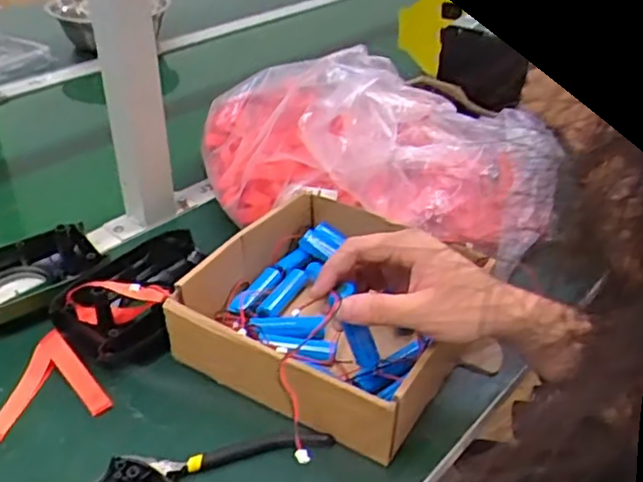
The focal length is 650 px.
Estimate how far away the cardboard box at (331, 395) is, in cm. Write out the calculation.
Edges: (216, 248), (396, 454)
True span ≈ 23.7 cm
Span in pixels = sqrt((396 - 216)^2 + (454 - 248)^2) = 274 px
Depth = focal length * true span / span in pixels = 650 * 23.7 / 274 = 56.2 cm
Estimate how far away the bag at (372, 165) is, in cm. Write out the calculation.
Edges: (206, 119), (556, 188)
True span ≈ 38.2 cm
Span in pixels = sqrt((556 - 206)^2 + (188 - 119)^2) = 357 px
Depth = focal length * true span / span in pixels = 650 * 38.2 / 357 = 69.6 cm
